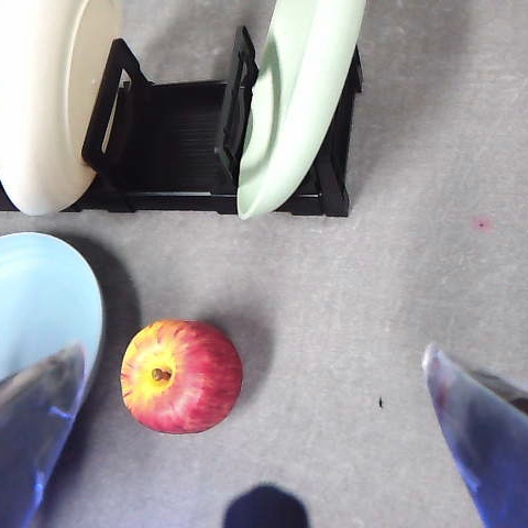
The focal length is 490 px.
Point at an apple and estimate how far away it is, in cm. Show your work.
Pixel: (182, 367)
Edges: (121, 376), (242, 376)
Apparent span = 242 - 121 = 121 px
True span ≈ 7.3 cm
Distance = focal length · true span / apparent span = 490 · 7.3 / 121 = 29.6 cm
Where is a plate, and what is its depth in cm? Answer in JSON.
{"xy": [19, 299], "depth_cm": 41.1}
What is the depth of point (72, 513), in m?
0.34
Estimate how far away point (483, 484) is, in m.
0.11
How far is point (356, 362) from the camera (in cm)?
32.1
